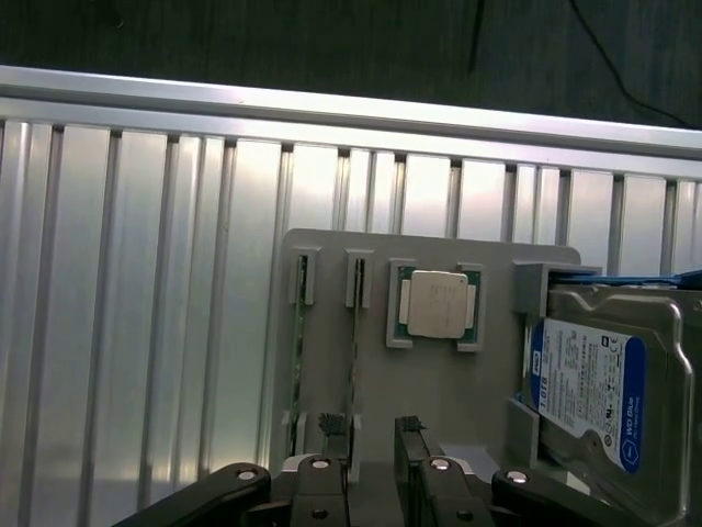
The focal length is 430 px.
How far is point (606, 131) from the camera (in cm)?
31.1
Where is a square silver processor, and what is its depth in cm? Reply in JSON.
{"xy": [437, 310], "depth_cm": 28.2}
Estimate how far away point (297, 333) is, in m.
0.272
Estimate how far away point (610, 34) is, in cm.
122.1
